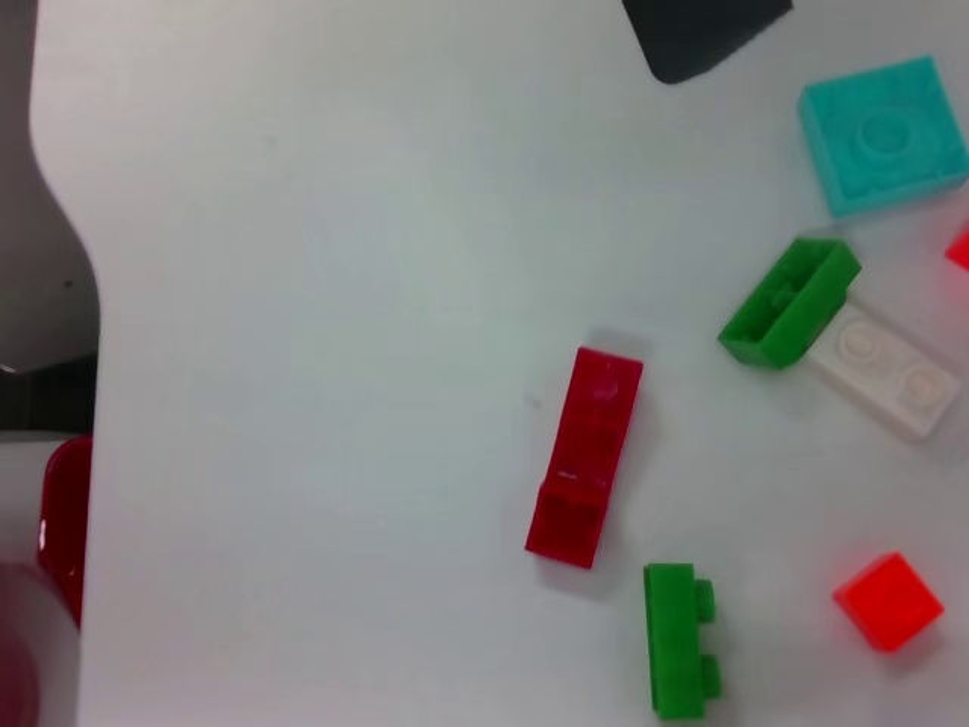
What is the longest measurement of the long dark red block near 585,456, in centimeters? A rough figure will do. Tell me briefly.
The physical length of the long dark red block near 585,456 comes to roughly 5cm.

